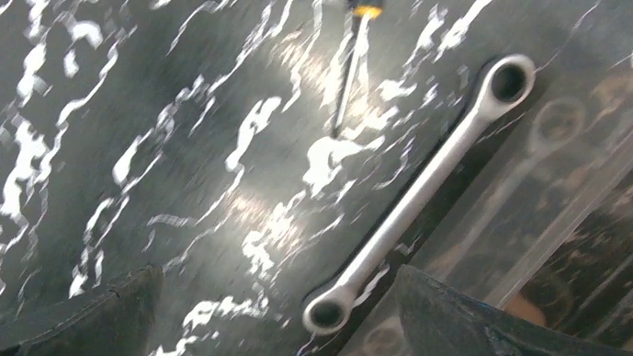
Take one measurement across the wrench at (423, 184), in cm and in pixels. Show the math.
Real size ≈ 23.3 cm
Opposite edges: (307, 330), (525, 57)
Apparent size = sqrt((525 - 307)^2 + (330 - 57)^2) = 349 px
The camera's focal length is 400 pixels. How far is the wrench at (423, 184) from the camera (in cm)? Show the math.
Depth = focal length * real size / apparent size = 400 * 23.3 / 349 = 26.7 cm
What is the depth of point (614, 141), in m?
0.277
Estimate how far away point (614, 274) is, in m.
0.325
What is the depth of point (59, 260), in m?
0.278
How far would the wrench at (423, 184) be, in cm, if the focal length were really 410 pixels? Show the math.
Depth = focal length * real size / apparent size = 410 * 23.3 / 349 = 27.4 cm
